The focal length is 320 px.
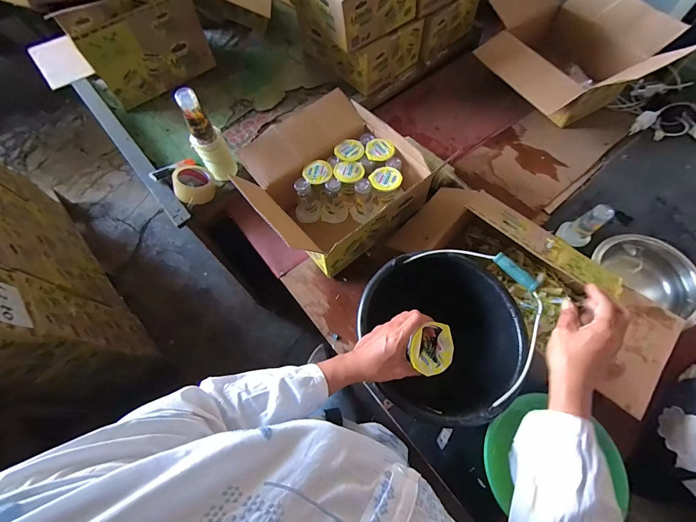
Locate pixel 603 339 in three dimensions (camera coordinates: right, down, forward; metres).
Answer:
(0.304, 0.094, 0.375)

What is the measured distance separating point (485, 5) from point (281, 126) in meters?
0.83

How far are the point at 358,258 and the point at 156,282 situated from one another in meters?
1.18

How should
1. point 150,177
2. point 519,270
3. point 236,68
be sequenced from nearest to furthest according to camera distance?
1. point 519,270
2. point 150,177
3. point 236,68

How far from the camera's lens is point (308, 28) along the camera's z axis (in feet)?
3.21

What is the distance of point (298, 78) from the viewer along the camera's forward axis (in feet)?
3.58

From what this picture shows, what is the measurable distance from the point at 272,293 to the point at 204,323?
1.173 feet

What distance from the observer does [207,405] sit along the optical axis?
36.8 centimetres

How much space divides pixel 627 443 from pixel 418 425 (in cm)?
41.2

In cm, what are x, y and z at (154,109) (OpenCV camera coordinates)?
(-63.7, -50.0, 103.9)

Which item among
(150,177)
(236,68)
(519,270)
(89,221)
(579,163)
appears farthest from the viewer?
(89,221)

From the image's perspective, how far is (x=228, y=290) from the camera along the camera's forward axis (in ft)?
4.96

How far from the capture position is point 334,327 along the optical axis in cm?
74.9

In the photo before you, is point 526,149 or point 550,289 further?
point 526,149

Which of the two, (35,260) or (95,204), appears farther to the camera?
(95,204)

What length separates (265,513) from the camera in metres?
0.20

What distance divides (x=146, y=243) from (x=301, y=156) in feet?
3.90

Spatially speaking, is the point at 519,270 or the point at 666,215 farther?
the point at 666,215

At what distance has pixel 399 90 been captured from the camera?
1017mm

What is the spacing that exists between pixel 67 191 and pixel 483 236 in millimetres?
2155

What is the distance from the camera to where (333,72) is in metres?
1.05

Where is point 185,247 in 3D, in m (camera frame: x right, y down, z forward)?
(-0.792, -0.068, 1.536)

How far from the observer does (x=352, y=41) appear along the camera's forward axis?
2.772 ft
